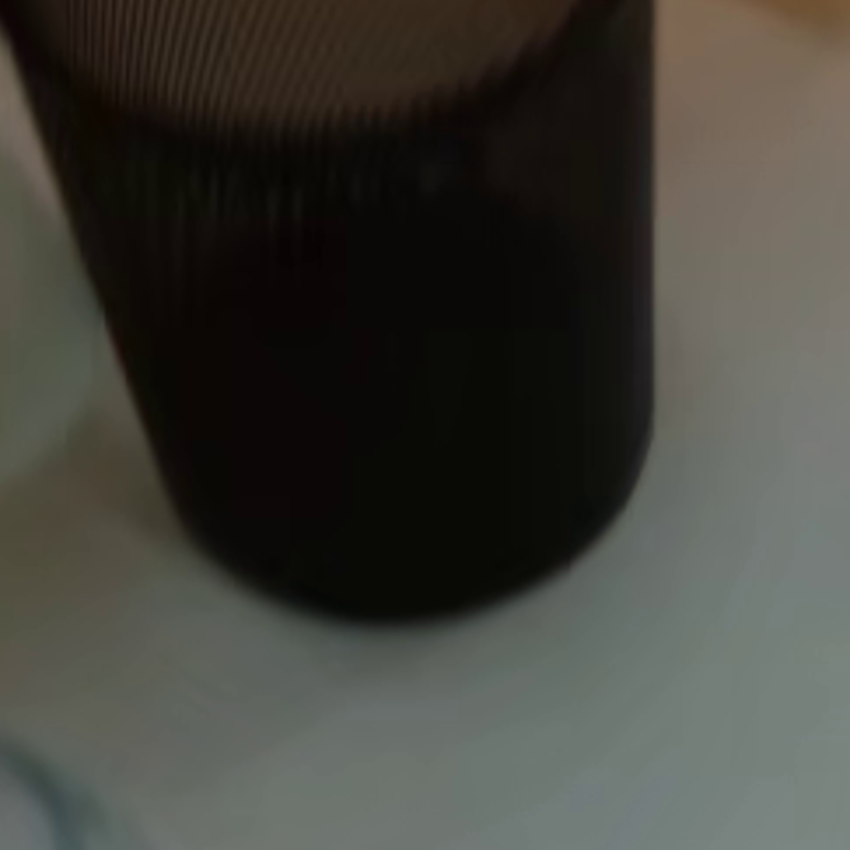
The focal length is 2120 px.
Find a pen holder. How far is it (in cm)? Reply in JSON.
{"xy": [344, 271], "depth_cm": 25.3}
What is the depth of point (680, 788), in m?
0.307
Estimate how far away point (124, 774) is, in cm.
31.3
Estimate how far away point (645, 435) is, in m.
0.330
